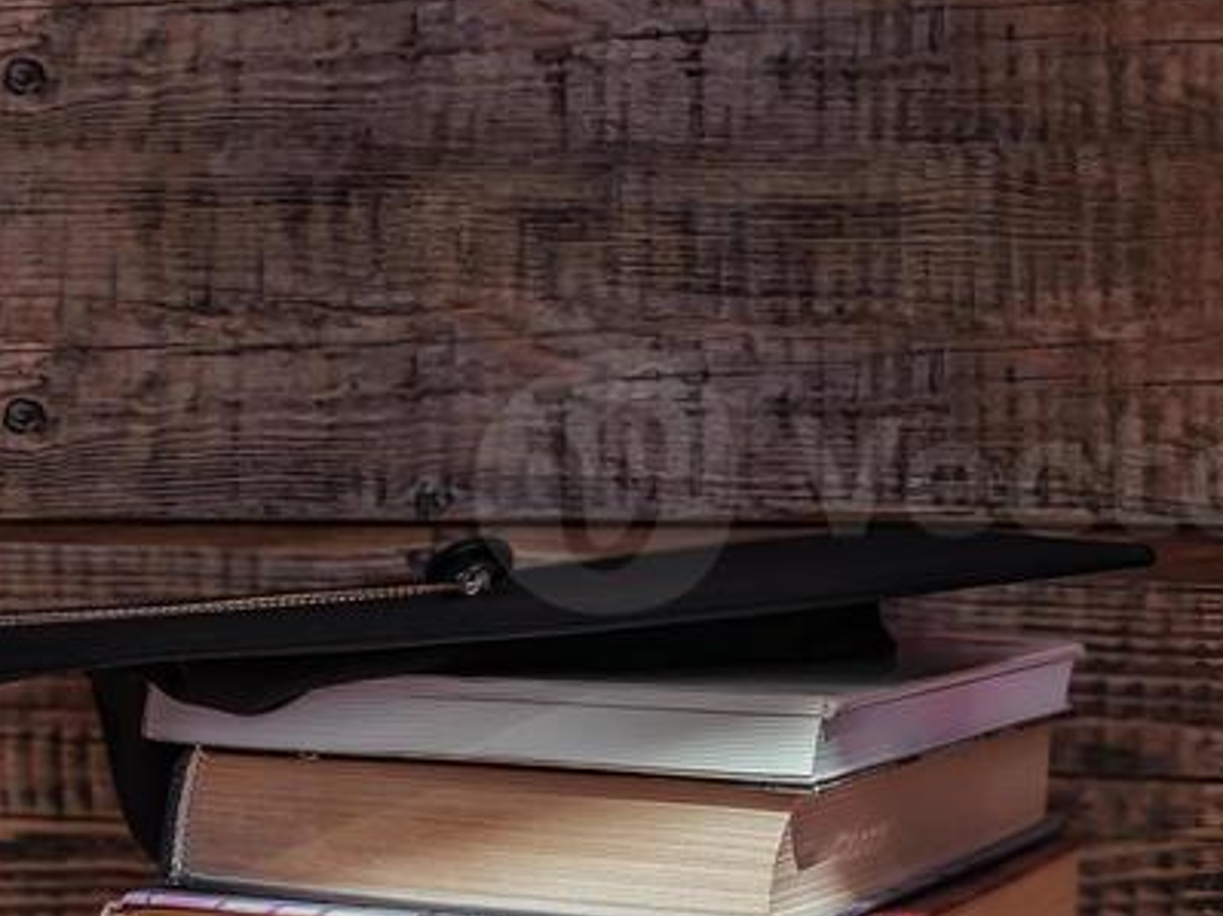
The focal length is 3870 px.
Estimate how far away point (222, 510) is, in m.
1.069
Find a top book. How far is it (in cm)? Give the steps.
Pixel: (660, 715)
Edge pixels: (154, 733), (1065, 696)
Apparent size = sqrt((1065 - 154)**2 + (733 - 696)**2) = 912 px
Real size ~ 20.0 cm
Depth = focal length * real size / apparent size = 3870 * 20.0 / 912 = 84.9 cm
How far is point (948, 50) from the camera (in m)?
1.056
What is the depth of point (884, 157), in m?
1.056
